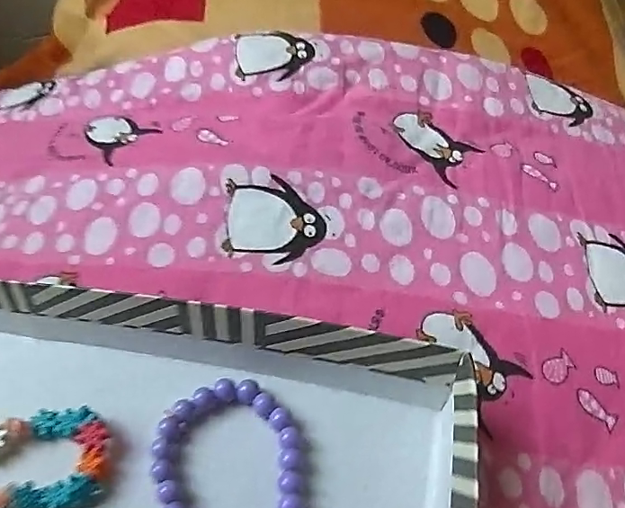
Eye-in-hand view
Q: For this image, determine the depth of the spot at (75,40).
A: 453 mm
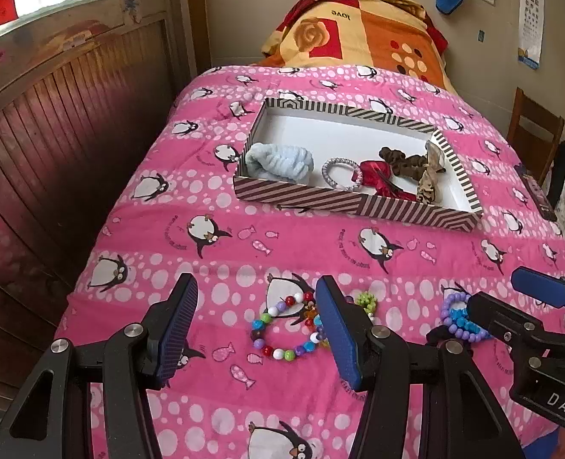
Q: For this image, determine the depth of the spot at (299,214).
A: 305 mm
